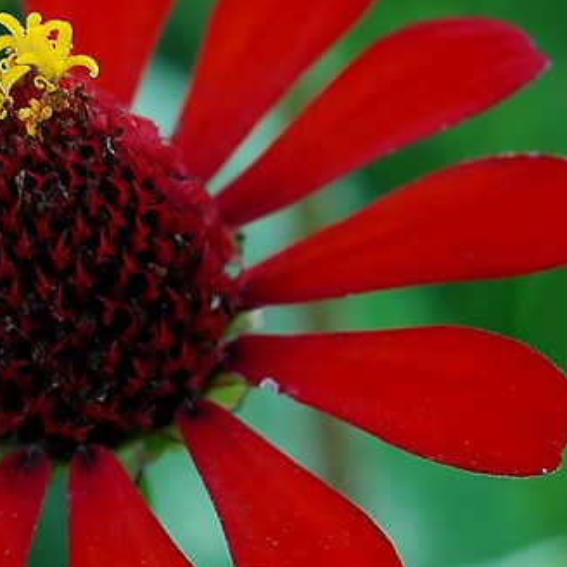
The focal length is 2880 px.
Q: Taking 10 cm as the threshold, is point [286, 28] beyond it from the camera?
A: yep
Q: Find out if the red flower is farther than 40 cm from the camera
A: nope
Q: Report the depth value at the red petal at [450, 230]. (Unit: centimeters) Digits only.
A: 16
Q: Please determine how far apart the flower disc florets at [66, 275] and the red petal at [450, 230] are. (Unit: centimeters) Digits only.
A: 2
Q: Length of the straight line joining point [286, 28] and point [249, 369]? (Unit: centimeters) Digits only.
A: 2
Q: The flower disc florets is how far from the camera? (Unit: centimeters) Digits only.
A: 17
